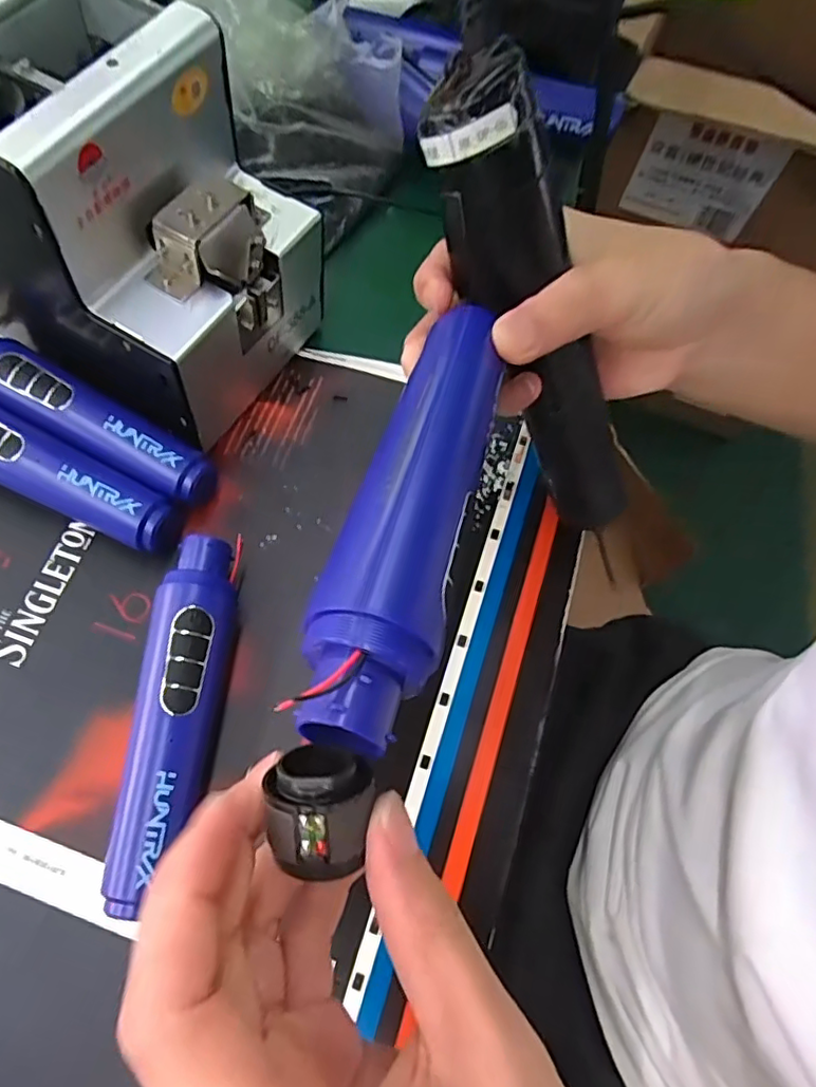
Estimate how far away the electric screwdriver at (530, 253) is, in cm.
26.1
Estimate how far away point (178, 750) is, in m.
0.269
